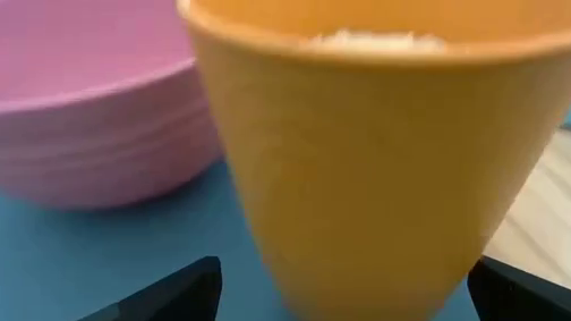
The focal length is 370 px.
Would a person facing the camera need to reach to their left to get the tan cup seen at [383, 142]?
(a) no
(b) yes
b
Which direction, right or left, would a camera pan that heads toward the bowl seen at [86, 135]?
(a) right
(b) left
b
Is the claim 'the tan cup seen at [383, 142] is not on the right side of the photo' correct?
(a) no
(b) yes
a
